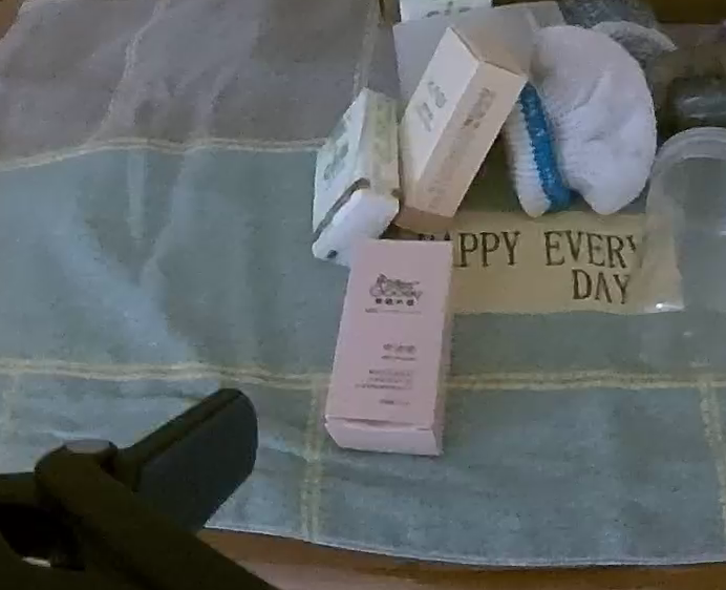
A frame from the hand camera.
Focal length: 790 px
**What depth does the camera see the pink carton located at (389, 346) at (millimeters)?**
Estimated at 279 millimeters.

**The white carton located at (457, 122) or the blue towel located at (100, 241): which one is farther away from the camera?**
The blue towel is more distant.

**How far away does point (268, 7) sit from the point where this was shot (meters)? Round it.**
0.43 meters or so.

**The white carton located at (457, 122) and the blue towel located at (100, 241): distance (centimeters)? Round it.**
About 18 centimeters.

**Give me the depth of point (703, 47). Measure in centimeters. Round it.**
31 centimeters or so.

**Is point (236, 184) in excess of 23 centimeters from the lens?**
yep

